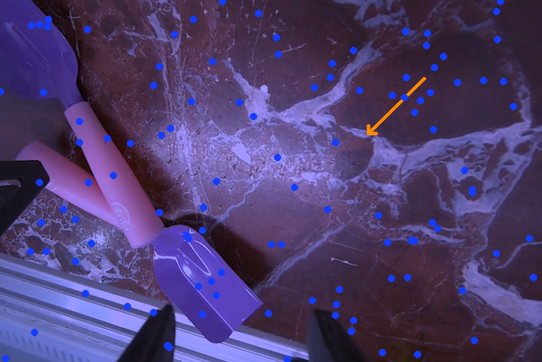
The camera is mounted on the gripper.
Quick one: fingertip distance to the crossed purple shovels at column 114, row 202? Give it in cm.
~14.7 centimetres.
